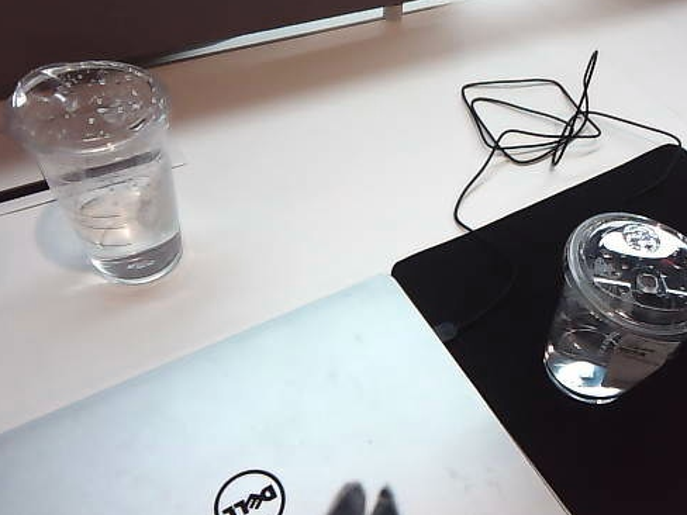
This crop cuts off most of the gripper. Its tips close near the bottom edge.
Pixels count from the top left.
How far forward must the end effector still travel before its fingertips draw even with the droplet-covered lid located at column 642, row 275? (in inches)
Roughly 10.8 inches.

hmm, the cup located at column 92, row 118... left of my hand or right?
Left, I think.

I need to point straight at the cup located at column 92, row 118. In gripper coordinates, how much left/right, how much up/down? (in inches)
The sideways and vertical offset from the gripper's axis to the cup located at column 92, row 118 is 8.0 inches to the left and 1.5 inches down.

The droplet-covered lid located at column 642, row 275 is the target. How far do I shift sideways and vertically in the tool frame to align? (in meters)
Move 0.136 meters to the right and 0.121 meters down.

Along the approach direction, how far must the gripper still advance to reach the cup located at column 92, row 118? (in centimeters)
The cup located at column 92, row 118 is 32.1 centimeters ahead.

